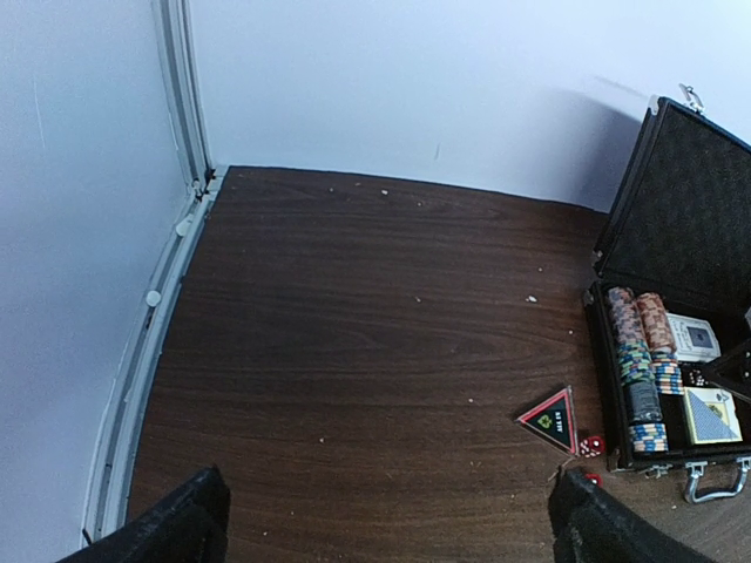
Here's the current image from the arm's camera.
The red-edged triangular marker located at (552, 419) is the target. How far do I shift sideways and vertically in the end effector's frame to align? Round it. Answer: right by 15 cm, down by 15 cm
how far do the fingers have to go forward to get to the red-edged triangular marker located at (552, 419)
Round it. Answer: 18 cm
